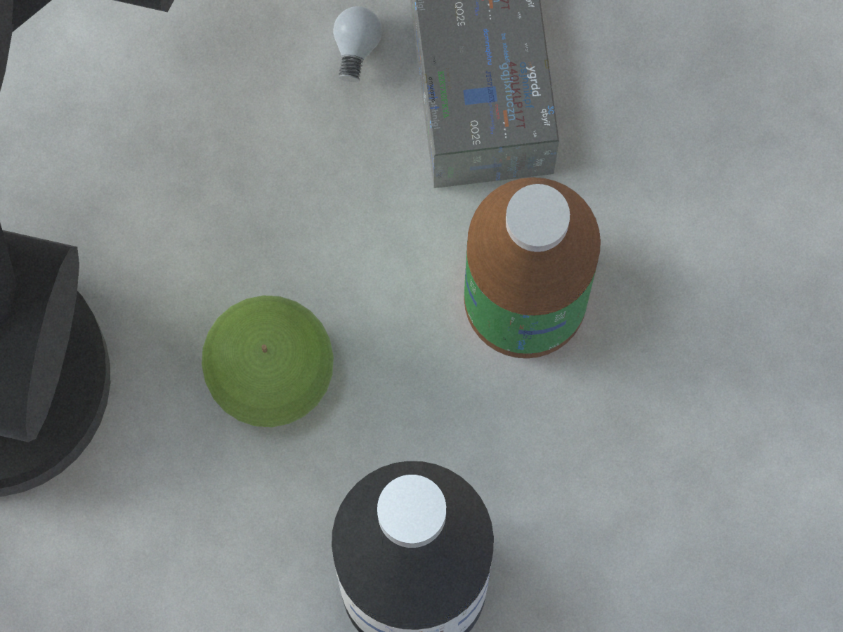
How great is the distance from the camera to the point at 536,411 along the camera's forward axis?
5.834 feet

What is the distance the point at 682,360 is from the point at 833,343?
0.081m

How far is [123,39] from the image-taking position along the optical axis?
1816mm

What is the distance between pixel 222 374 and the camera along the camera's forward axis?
172.7 cm

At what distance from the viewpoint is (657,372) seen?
178.2 cm

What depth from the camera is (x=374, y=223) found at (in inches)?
70.76

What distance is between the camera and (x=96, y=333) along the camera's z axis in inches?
68.99

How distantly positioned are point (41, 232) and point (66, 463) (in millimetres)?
128

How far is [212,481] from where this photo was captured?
5.811ft

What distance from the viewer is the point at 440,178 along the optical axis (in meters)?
1.778

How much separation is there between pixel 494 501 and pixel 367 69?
243 millimetres

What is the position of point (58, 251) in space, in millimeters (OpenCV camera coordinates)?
(-172, -31, 1597)

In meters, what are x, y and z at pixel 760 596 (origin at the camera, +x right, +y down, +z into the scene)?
(0.177, 0.146, 1.760)

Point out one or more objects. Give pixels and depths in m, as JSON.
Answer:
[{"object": "bulb", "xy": [355, 39], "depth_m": 1.792}]

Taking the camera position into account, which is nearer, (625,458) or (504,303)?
(504,303)

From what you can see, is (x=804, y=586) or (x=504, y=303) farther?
(x=804, y=586)

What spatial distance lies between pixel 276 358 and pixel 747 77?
0.305m
